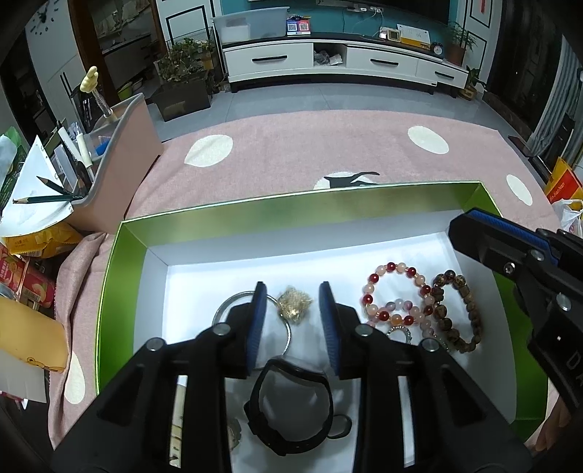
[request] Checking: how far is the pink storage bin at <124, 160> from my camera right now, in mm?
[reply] 208
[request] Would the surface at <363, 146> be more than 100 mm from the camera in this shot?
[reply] Yes
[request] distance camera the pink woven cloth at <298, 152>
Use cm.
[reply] 25.8
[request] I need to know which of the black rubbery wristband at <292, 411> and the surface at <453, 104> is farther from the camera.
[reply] surface at <453, 104>
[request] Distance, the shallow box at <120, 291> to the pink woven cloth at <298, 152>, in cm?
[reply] 23.2
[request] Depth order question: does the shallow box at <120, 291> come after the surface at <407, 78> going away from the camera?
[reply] No
